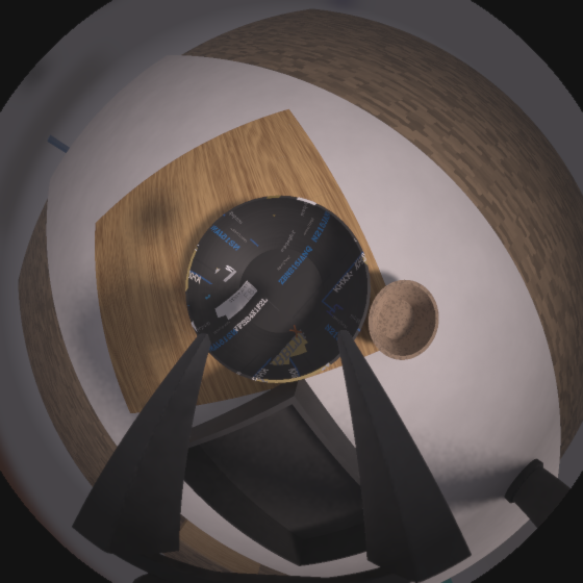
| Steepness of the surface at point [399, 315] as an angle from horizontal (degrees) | 0 |
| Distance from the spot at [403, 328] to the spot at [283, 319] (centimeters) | 9.5 |
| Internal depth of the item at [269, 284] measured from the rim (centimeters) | 3.5 |
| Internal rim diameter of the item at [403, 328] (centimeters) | 5.1 |
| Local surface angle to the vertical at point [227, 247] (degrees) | 40 |
